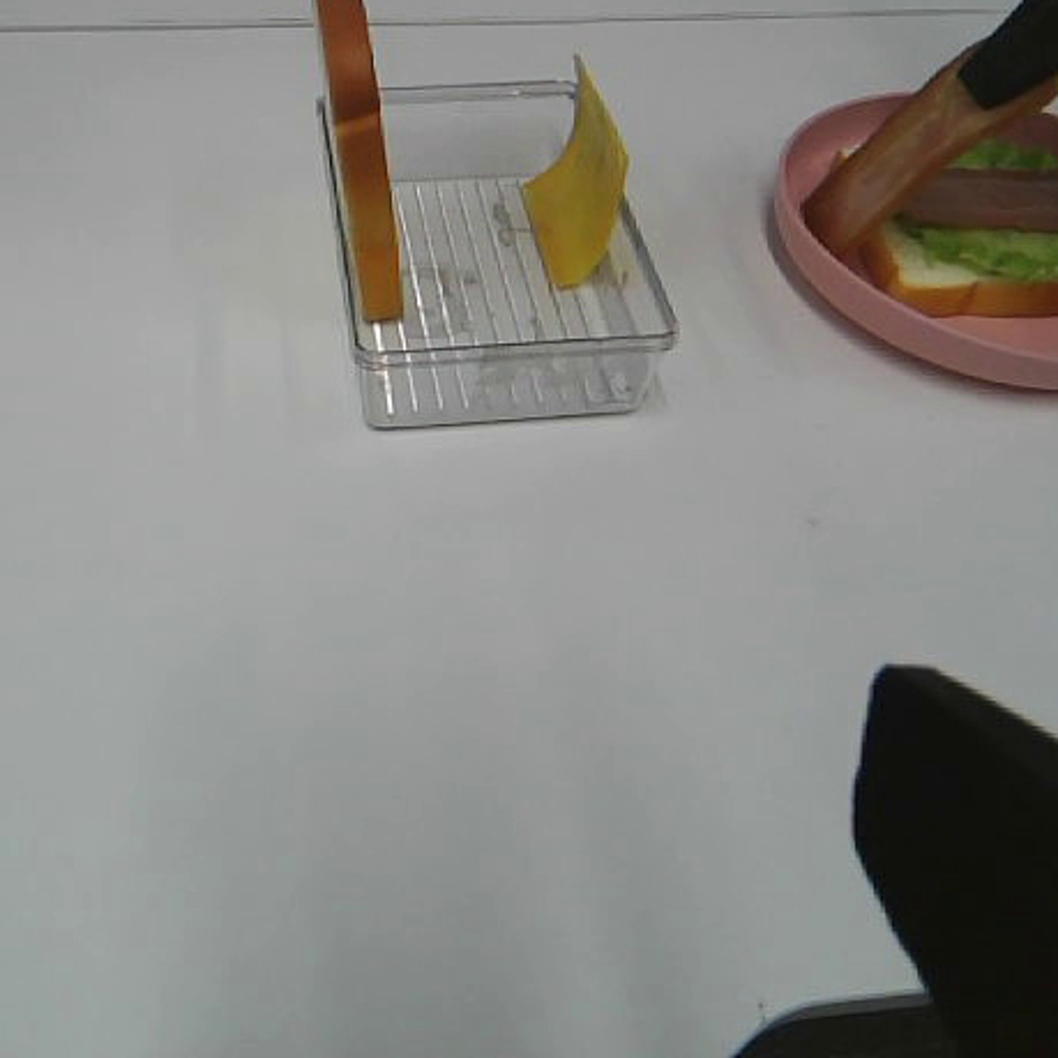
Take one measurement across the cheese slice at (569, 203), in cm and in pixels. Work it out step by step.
True span: about 8.2 cm
Opposite edges: (549, 274), (601, 99)
Span in pixels = sqrt((601 - 549)^2 + (274 - 99)^2) = 183 px
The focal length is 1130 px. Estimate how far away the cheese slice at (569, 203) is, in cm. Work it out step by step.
Depth = focal length * true span / span in pixels = 1130 * 8.2 / 183 = 50.6 cm
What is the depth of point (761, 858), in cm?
35.9
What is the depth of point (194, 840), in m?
0.36
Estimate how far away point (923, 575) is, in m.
0.43
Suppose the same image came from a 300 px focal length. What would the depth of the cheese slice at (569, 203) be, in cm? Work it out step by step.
Depth = focal length * true span / span in pixels = 300 * 8.2 / 183 = 13.4 cm
